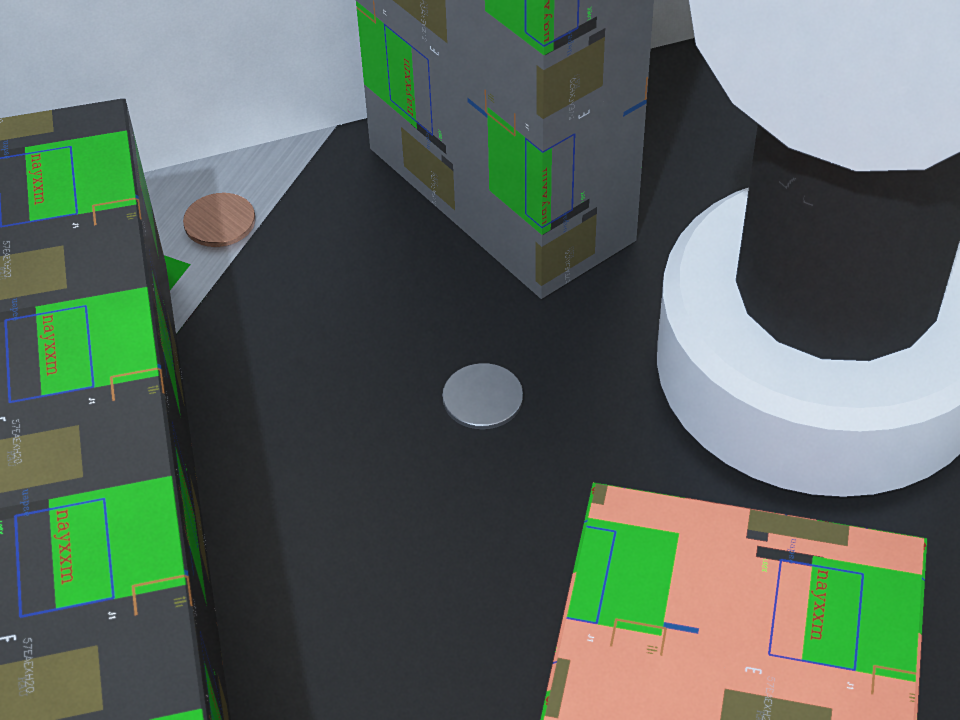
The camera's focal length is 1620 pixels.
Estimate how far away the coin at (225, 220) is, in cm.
47.9
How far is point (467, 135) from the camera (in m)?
0.45
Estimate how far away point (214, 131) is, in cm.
50.0
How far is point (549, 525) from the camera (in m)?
0.41
